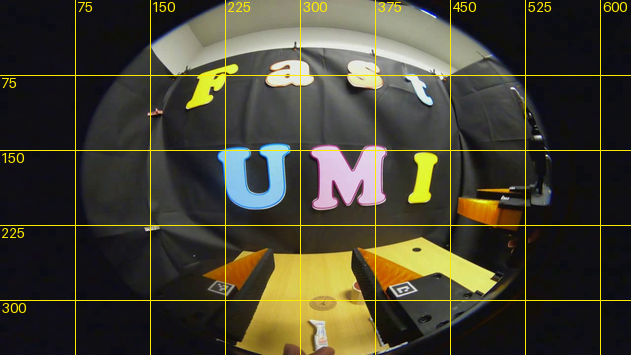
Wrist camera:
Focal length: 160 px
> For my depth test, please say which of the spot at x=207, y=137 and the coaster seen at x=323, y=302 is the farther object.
spot at x=207, y=137
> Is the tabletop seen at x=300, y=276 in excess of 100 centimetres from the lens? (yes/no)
no
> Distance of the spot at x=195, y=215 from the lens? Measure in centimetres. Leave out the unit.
62.2
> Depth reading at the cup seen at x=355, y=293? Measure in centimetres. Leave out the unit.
35.9
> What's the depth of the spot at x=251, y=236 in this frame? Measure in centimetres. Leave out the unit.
70.3
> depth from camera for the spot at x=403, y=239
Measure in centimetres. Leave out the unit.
76.9
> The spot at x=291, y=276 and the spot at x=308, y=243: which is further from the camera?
spot at x=308, y=243
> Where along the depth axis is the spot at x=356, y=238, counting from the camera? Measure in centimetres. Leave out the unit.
74.9
